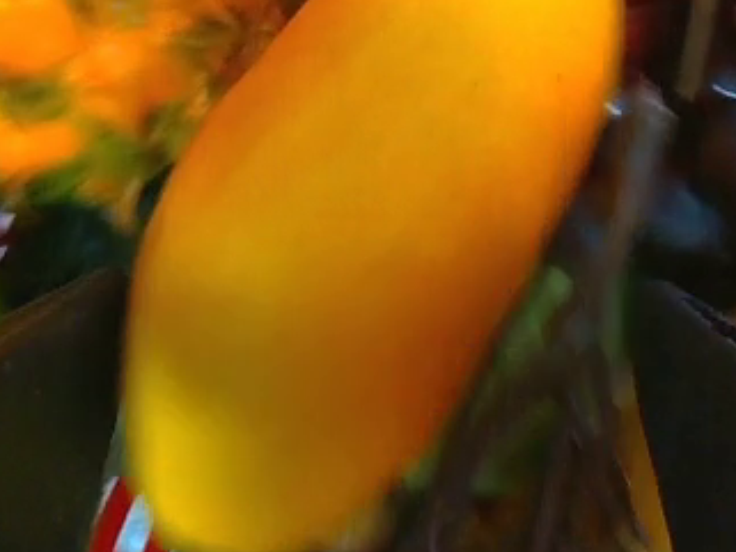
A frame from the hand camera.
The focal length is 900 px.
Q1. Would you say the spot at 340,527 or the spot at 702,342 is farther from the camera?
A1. the spot at 340,527

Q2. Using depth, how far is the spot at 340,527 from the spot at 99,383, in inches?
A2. approximately 1.7 in

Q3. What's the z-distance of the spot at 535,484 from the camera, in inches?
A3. approximately 6.4 in

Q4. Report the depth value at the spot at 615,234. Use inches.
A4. approximately 5.9 in

